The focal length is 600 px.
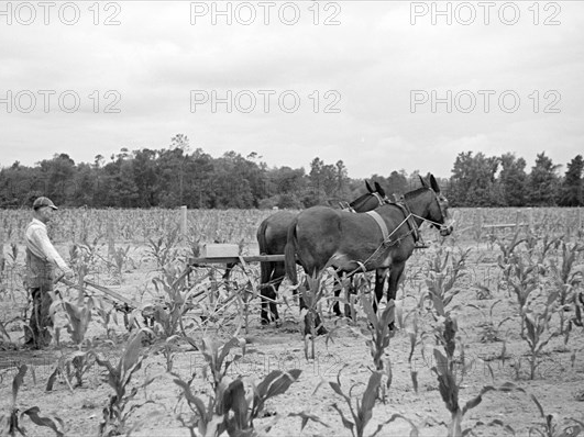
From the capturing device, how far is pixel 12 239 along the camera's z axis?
21099 millimetres

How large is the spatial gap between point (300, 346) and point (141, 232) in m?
18.5

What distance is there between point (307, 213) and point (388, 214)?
1.43 meters

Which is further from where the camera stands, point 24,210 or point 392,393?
point 24,210

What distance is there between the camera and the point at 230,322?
781 cm

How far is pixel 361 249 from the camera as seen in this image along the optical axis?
803 centimetres

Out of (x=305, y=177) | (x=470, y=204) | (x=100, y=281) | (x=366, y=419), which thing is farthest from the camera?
(x=470, y=204)

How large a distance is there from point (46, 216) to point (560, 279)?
22.1 ft

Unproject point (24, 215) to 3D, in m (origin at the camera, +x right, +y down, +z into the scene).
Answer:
(-10.22, -0.10, 23.23)

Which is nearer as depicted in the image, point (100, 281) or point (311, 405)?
point (311, 405)

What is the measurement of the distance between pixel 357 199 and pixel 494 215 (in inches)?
1087

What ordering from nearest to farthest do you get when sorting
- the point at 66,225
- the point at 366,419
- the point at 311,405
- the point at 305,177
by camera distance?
the point at 366,419
the point at 311,405
the point at 66,225
the point at 305,177

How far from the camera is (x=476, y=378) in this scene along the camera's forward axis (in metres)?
5.64

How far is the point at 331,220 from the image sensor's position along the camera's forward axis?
25.8 ft

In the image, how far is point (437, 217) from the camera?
924 cm

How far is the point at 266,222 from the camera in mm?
8692

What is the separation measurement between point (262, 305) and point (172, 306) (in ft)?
7.44

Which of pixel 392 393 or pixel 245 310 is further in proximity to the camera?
pixel 245 310

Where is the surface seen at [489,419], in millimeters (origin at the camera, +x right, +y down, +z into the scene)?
(1492, 1521, 4544)

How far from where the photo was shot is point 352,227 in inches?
316

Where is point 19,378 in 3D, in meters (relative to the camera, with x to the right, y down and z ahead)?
(-1.78, 1.05, 3.97)

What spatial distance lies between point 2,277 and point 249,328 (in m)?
5.10

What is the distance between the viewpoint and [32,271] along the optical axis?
21.9 ft
